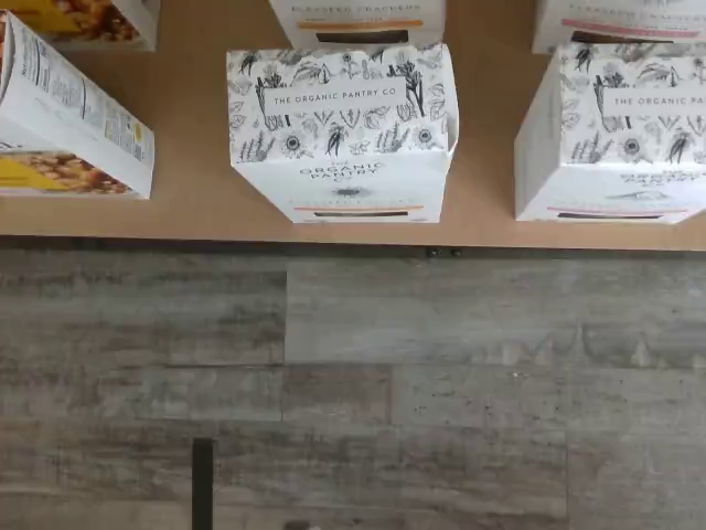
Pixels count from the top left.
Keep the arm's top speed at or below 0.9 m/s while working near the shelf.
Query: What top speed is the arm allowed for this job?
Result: 0.9 m/s
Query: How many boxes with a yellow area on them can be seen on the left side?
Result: There are two boxes with yellow areas on the left side.
Query: Which is nearer to us in this shot, the look-alike carton at (618,134) or the spot at pixel (42,192)?
Result: The look-alike carton at (618,134)
Query: Calculate the distance from the granola box at (67,112) to the table at (186,209). I need it in centimeters. A rough figure will do. Don't use digits.
Result: Fourteen centimetres
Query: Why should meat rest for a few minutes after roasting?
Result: Resting helps the meat hold on to its juices when it is cut.
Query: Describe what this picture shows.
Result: Seen from above, several food boxes, including white ones with black plant drawings, stand on a tan surface beside a grey wood-look floor.
Query: Could you figure out which of the granola box at (67,112) and the white box at (341,134) is farther away?
Result: The granola box
